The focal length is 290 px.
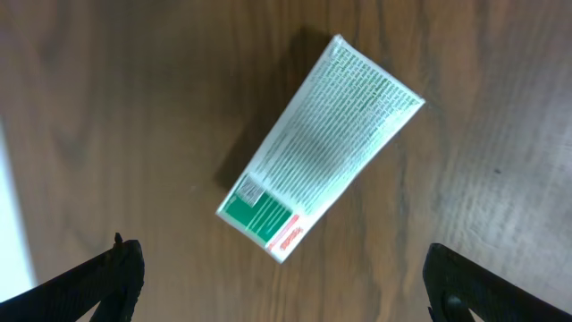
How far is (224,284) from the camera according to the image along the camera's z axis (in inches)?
8.93

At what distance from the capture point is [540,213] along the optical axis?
149 millimetres

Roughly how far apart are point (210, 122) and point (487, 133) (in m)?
0.156

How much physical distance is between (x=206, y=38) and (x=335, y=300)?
0.631 feet

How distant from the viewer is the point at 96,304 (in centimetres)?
7.2

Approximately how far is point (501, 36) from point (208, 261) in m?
0.228

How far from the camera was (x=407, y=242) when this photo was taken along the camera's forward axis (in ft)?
0.572

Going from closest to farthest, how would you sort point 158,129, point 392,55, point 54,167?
point 392,55 → point 158,129 → point 54,167

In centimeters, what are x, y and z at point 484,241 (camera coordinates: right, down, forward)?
(11.3, 4.6, 16.1)

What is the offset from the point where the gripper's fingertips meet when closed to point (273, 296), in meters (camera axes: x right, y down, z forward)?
(-0.007, 0.068, 0.122)

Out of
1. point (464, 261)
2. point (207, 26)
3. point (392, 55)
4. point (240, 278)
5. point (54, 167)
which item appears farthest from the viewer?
point (54, 167)

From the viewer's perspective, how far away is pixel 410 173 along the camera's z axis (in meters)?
0.162

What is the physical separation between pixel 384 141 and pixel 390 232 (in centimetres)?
6.8

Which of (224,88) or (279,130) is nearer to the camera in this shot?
(279,130)

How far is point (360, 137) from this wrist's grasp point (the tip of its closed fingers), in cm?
7.1

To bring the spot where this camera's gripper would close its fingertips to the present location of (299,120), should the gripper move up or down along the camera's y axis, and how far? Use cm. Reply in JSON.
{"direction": "up", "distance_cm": 5.4}

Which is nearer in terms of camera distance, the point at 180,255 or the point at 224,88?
the point at 224,88

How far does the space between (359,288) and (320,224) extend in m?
0.052

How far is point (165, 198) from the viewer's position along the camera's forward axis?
217mm

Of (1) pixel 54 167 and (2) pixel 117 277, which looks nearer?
(2) pixel 117 277

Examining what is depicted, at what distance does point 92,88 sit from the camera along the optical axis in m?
0.206

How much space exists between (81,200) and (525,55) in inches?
12.39

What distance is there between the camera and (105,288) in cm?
7.5

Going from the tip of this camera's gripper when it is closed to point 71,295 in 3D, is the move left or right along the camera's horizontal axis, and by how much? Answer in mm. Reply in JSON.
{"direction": "left", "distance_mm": 47}

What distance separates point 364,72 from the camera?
129 mm

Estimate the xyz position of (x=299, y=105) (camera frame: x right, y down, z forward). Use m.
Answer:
(0.008, -0.027, 0.141)

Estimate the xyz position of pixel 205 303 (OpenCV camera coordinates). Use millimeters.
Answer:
(-65, 120, 240)
